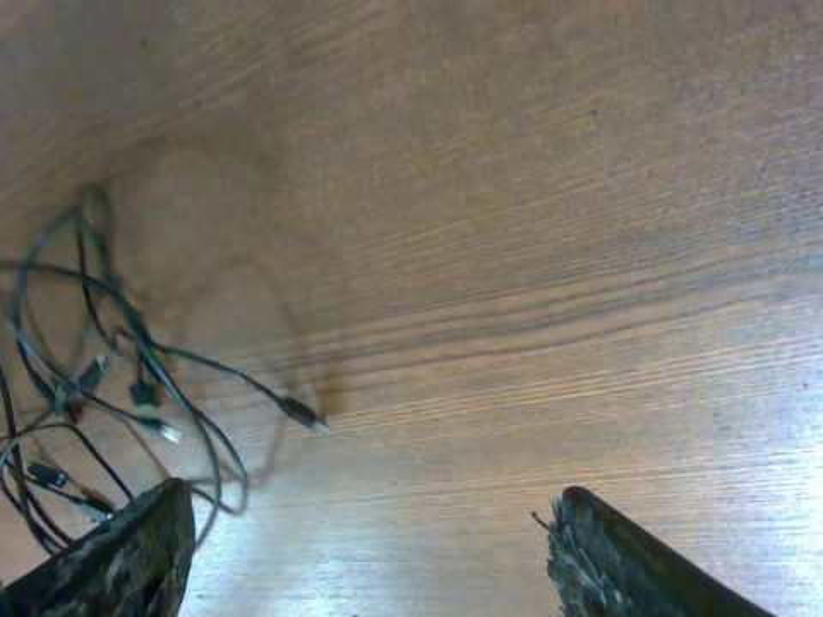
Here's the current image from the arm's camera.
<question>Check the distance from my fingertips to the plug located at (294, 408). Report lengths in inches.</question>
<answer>9.7 inches</answer>
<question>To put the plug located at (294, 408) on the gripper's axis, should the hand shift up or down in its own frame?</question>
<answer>down</answer>
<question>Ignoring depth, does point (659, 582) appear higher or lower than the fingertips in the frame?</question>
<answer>lower</answer>
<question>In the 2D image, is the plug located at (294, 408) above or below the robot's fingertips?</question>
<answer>above</answer>
